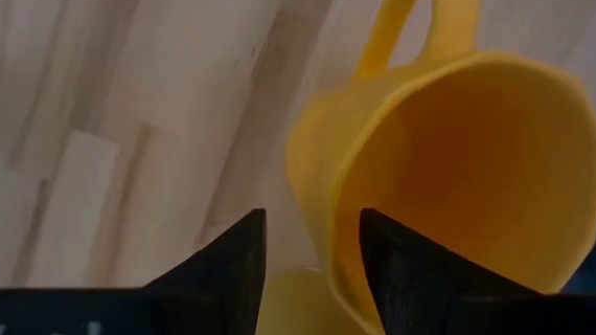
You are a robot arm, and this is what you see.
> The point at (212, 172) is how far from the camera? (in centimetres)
About 32.2 centimetres from the camera.
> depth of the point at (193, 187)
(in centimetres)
It's roughly 32.2 centimetres from the lens.
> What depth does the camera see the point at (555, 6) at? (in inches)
Roughly 14.2 inches from the viewpoint.
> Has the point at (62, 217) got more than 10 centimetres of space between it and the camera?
yep
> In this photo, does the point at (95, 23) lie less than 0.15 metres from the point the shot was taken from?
nope
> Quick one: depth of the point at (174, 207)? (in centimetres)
It's 32.2 centimetres away.
